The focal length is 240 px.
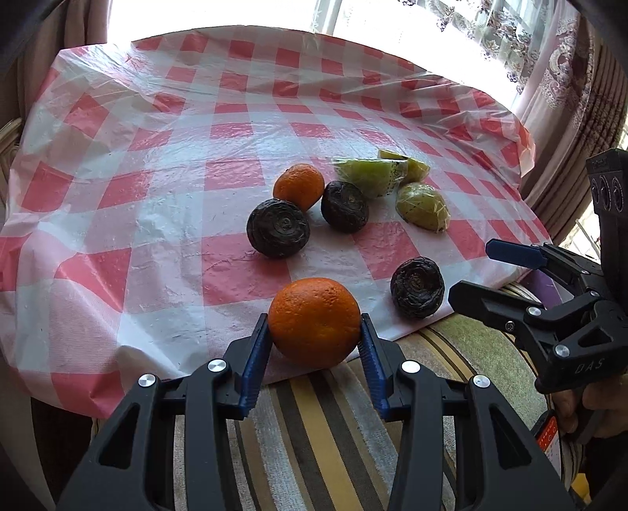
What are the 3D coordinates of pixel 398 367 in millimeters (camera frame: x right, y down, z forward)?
(28, 36, 74)

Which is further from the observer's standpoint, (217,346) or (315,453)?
(217,346)

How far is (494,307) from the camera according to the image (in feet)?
0.299

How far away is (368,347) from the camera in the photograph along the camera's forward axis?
9.1 cm

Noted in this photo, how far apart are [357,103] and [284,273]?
1.746 ft

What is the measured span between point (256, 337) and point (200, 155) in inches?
8.73

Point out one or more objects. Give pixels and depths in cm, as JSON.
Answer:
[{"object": "red-checked cloth", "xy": [157, 189], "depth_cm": 18.3}, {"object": "orange", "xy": [314, 334], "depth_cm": 9.7}]

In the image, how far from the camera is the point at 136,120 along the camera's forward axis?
229 mm

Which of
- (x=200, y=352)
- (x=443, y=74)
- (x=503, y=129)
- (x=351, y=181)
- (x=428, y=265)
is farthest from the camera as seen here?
(x=443, y=74)

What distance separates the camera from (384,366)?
7.6 centimetres

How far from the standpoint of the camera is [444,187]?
29.4 centimetres

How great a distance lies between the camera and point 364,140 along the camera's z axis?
1.073 ft

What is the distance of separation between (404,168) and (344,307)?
14.8cm

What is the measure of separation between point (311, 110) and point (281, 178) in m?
0.302

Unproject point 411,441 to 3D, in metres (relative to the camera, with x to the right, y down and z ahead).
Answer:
(0.024, 0.044, 0.044)

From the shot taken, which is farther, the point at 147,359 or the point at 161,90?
the point at 161,90

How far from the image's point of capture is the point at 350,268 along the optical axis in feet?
0.558

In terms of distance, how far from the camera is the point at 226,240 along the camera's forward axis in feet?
0.537
